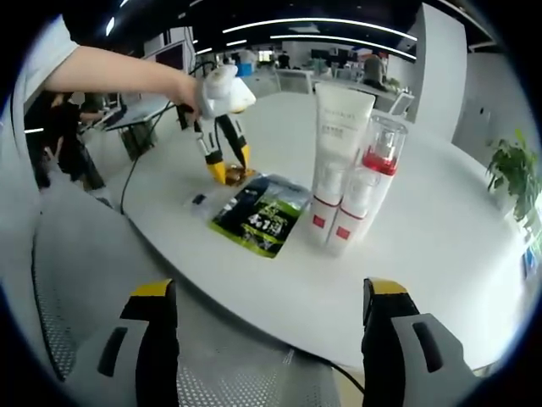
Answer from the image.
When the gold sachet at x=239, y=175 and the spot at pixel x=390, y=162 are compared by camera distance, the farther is the gold sachet at x=239, y=175.
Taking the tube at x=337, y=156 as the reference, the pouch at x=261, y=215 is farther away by 10 centimeters.
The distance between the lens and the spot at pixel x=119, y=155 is 127 centimeters.
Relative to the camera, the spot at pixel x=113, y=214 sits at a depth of 29 centimeters.
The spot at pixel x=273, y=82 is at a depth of 213 centimeters.
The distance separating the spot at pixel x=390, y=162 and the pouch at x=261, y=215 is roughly 20 centimeters.
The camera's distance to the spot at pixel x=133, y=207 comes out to 31 centimeters.
